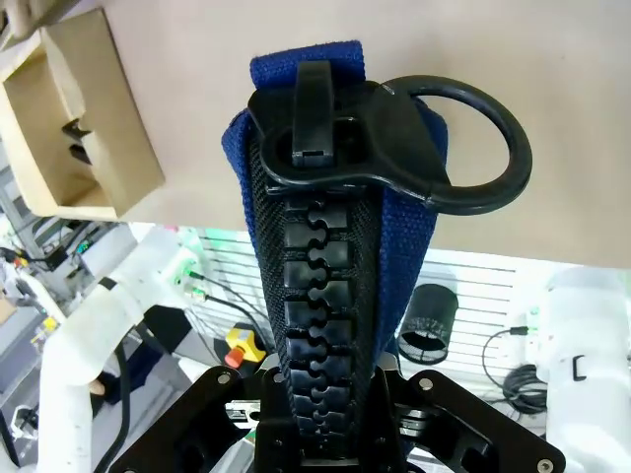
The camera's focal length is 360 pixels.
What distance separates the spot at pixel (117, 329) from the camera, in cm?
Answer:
60.3
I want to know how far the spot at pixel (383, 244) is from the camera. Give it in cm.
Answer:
7.4
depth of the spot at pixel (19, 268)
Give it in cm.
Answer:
178.2
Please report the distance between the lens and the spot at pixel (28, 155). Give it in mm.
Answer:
401
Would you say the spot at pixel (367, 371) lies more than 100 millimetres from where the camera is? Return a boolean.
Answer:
False
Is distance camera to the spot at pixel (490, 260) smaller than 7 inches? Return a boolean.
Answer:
False
